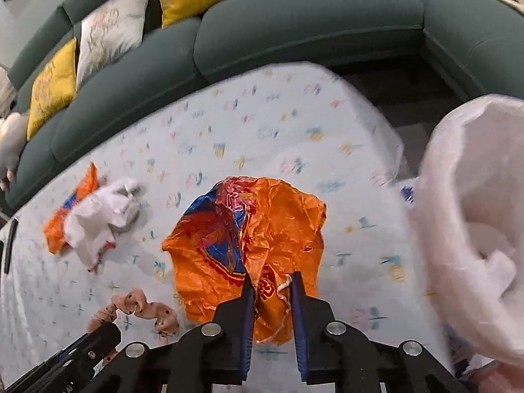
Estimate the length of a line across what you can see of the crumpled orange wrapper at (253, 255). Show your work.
Physical size ≈ 8.3 cm
Edge pixels: (172, 229), (317, 276)
Size in the image = √((317 − 172)² + (276 − 229)²) = 152 px
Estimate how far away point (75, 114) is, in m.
0.651
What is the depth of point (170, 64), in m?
0.567
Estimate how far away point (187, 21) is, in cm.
66.8
